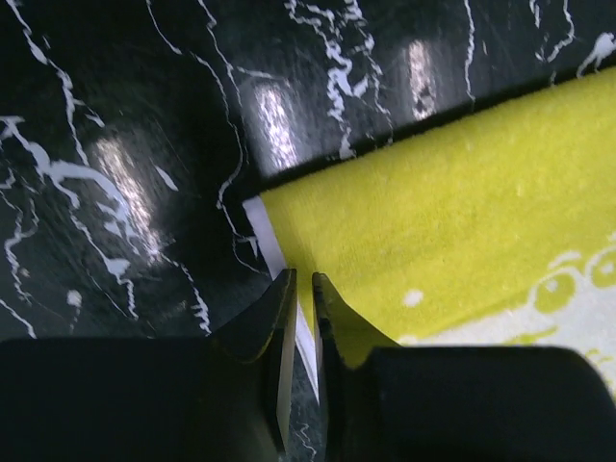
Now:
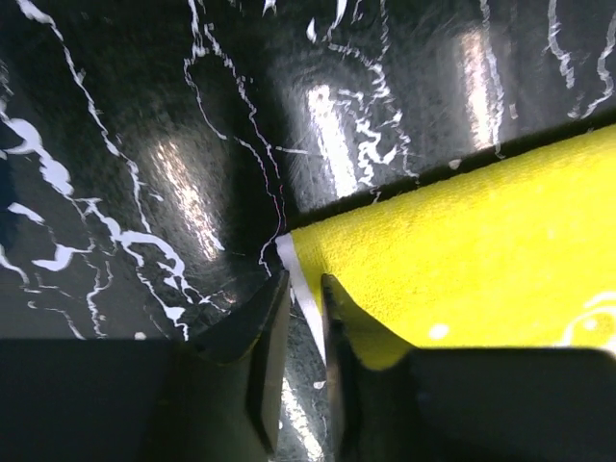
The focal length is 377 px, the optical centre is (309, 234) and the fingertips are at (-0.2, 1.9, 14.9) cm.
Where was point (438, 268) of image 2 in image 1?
[412, 226]
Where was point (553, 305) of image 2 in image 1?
[521, 264]
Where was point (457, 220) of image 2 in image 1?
[434, 174]
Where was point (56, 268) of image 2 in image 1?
out of view
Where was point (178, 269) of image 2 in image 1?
[122, 211]
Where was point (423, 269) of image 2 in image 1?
[398, 229]
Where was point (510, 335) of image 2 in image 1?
[480, 300]
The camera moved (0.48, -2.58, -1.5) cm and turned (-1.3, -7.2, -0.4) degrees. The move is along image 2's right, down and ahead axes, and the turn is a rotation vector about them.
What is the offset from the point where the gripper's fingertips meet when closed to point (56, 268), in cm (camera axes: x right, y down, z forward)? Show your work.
Same point in image 1: out of view, so can't triangulate
Estimated depth: about 14.8 cm
Right of the camera: about -10.1 cm
Down from the camera: about 1.3 cm
Offset = (right, down, depth) - fingertips = (-10.1, 1.3, 14.8) - (-0.2, 1.9, 14.9) = (-9.9, -0.6, -0.1) cm
If I closed now, would that point be between the fingertips? no
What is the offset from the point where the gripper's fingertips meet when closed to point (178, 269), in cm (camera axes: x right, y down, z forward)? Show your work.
Same point in image 1: (122, 211)
Lens distortion: small
Without the rotation = (122, 211) rotated by (1.3, 7.2, 0.4) degrees = (178, 203)
Shift in y = 203 - 269 = -66 px
Pixels from centre = 203 - 234 = -31 px
Depth = (focal length * move down - pixels from centre * move ahead) / shift = (377 * (-2.58) - (-31) * (-1.5)) / (-66) = (-972.66 - 46.5) / (-66) = -1019.16 / (-66) = 15.4 cm
Right of the camera = (x - centre x) * depth / focal length = (178 - 309) * 15.4 / 377 = -5.4 cm
Down from the camera = (y - centre y) * depth / focal length = (269 - 234) * 15.4 / 377 = 1.4 cm
Offset = (right, down, depth) - fingertips = (-5.4, 1.4, 15.4) - (-0.2, 1.9, 14.9) = (-5.2, -0.5, 0.5) cm
If I closed now, would that point be between the fingertips? no
